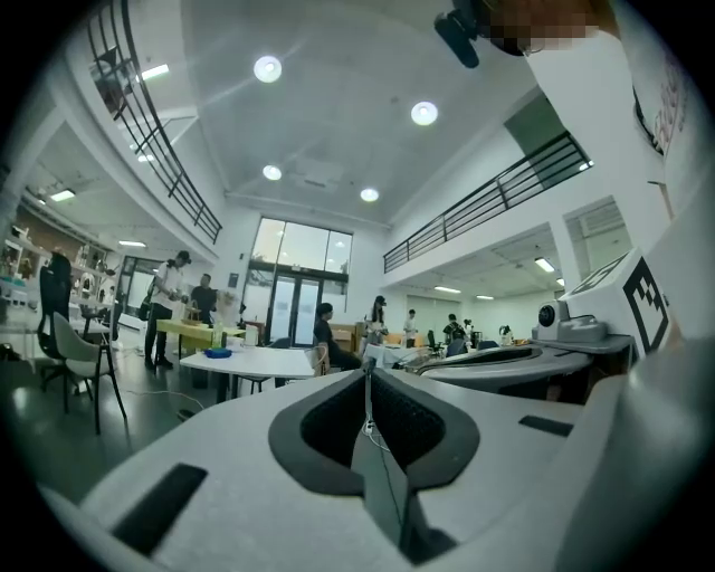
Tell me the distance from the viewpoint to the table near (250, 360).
About 0.88 m.
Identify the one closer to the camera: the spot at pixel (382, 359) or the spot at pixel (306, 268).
The spot at pixel (382, 359) is closest.
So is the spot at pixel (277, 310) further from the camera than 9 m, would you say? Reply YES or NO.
NO.
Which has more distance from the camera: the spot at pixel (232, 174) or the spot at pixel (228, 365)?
Farther: the spot at pixel (232, 174)
